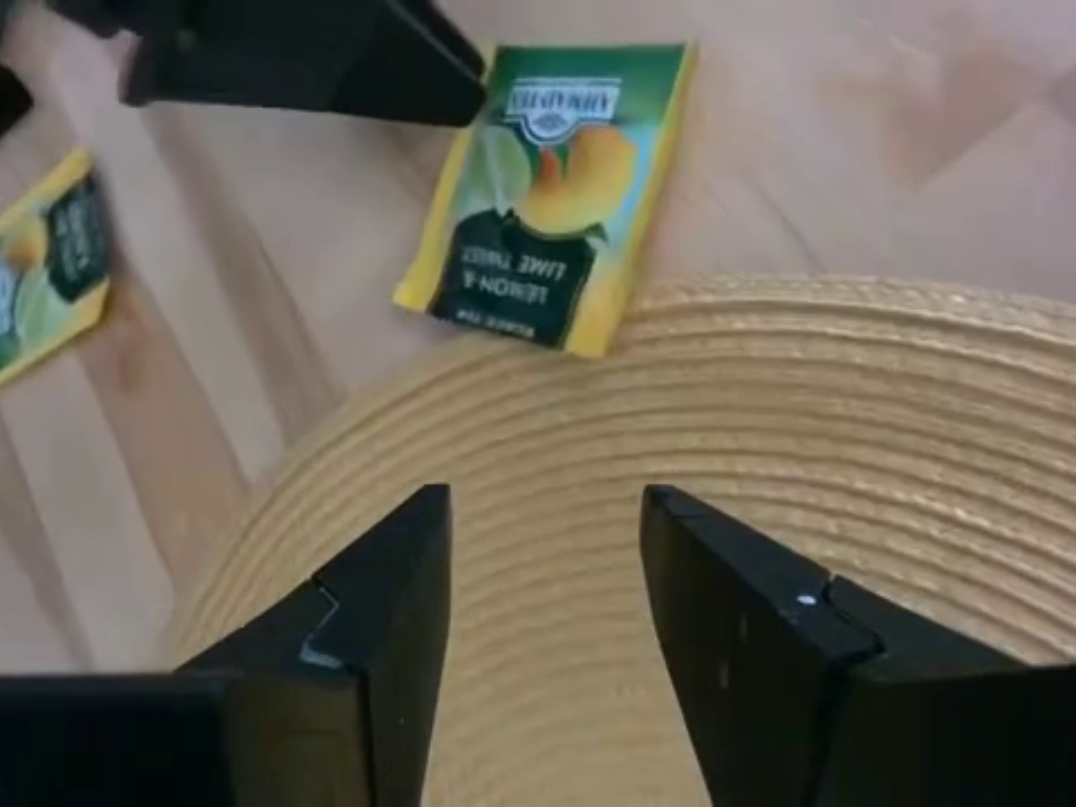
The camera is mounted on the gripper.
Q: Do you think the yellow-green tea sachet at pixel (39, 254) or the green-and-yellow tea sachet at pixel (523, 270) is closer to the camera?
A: the green-and-yellow tea sachet
